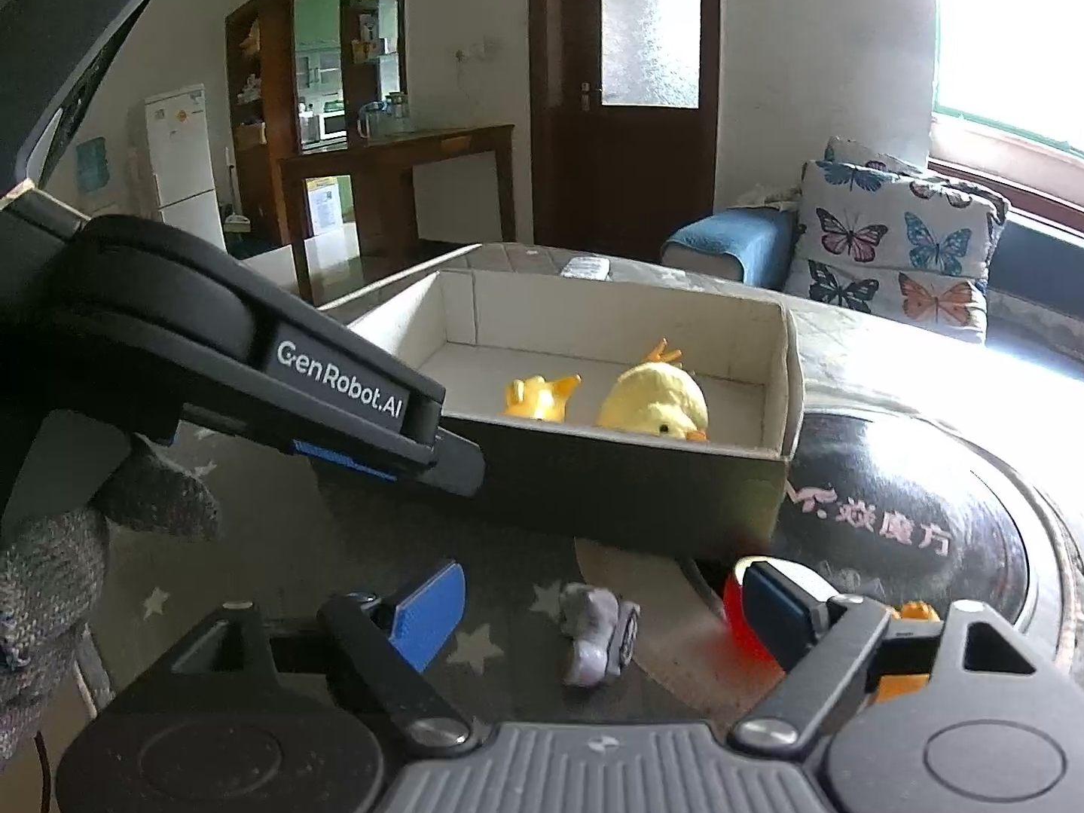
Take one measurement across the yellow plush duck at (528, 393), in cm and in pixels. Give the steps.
Physical size ≈ 3.9 cm
Opposite edges: (506, 391), (568, 398)
Apparent size = √((568 − 506)² + (398 − 391)²) = 62 px
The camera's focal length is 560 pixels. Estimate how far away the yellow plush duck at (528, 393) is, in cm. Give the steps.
Distance from the camera = focal length × physical size ÷ apparent size = 560 × 3.9 ÷ 62 = 35.2 cm
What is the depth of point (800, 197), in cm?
150.9
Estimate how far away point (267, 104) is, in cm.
309.0
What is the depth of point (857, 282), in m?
1.42
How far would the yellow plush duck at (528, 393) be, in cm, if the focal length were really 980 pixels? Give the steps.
Distance from the camera = focal length × physical size ÷ apparent size = 980 × 3.9 ÷ 62 = 61.6 cm
